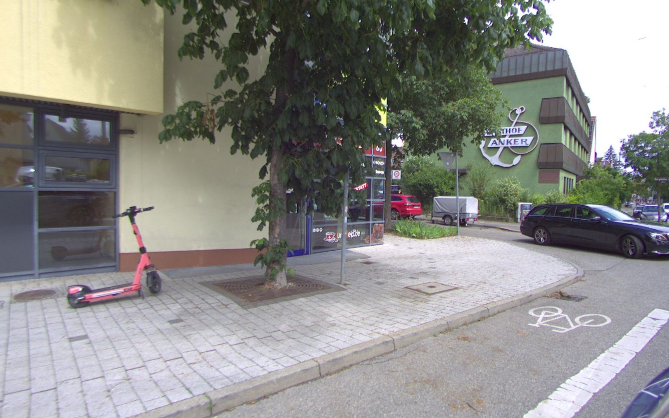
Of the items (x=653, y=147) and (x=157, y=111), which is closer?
(x=157, y=111)

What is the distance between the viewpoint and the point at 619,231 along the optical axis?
11.1 m

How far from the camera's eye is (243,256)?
27.9 ft

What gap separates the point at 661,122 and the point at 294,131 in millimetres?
27683

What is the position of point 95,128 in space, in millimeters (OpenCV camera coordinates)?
(-5016, -1631, 8189)

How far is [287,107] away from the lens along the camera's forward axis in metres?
5.46

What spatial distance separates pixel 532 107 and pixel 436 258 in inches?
798

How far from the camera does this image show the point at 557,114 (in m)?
24.2

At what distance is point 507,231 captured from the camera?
1729 cm

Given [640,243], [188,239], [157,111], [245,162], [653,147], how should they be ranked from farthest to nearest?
[653,147]
[640,243]
[245,162]
[188,239]
[157,111]

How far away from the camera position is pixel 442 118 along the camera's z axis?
1362 cm

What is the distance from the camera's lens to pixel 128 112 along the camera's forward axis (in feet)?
22.7

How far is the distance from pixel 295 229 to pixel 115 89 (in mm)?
7465

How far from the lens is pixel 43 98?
5.71 metres

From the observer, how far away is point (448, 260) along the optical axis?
951 cm

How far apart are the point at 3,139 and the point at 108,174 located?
2.13m

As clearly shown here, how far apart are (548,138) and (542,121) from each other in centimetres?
122

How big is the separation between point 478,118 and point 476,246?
4.73 metres

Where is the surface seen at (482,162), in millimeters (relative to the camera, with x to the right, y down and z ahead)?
(9865, -3014, 25326)

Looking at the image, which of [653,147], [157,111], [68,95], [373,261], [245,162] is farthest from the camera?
[653,147]

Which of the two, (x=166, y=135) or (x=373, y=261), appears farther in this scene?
(x=373, y=261)

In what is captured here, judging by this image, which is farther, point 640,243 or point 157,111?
point 640,243

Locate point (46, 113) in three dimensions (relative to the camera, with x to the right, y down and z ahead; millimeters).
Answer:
(-4634, -1482, 6278)
